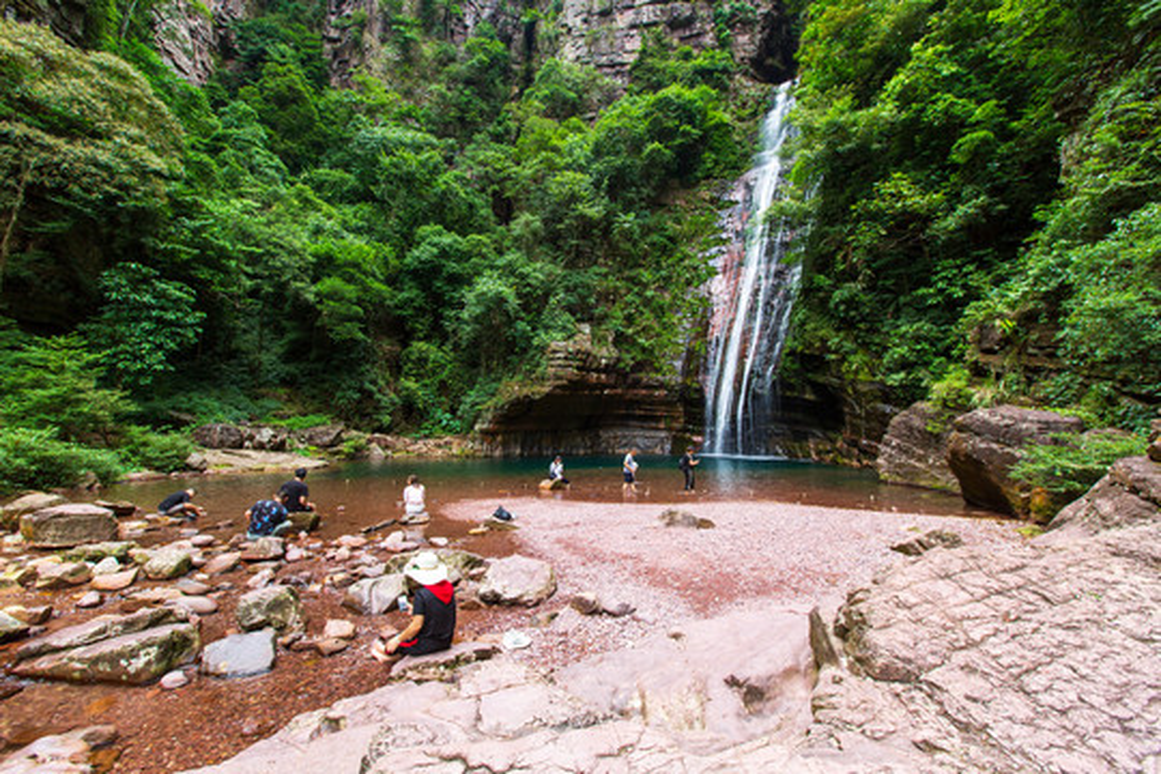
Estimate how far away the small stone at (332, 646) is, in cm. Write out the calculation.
Opposite edges: (314, 644), (350, 644)
Real size ≈ 36.3 cm
Apparent size = 350 - 314 = 36 px
Focal length ≈ 420 px
Distance = focal length * real size / apparent size = 420 * 36.3 / 36 = 423.5 cm
